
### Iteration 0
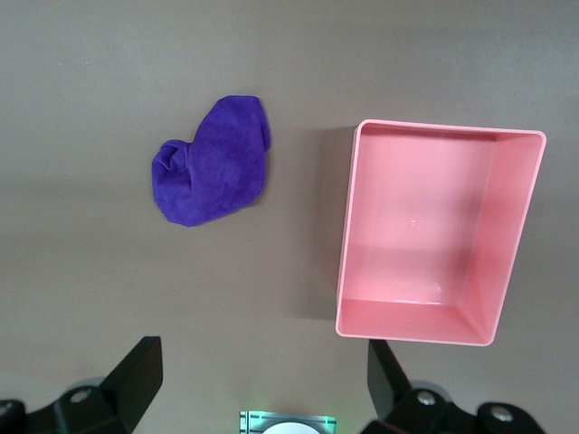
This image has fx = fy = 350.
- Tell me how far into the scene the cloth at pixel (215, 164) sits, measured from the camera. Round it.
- 21 inches

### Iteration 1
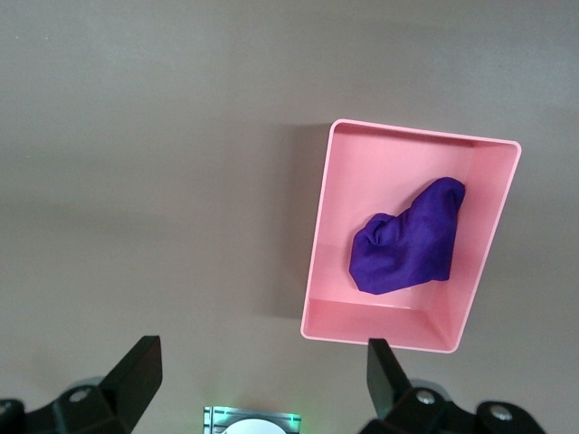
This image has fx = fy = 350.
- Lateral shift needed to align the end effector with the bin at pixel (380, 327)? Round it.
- 6 inches to the right
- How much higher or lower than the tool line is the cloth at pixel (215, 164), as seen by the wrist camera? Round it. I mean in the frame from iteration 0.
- 4 inches up
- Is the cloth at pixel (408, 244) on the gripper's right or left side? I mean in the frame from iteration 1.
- right
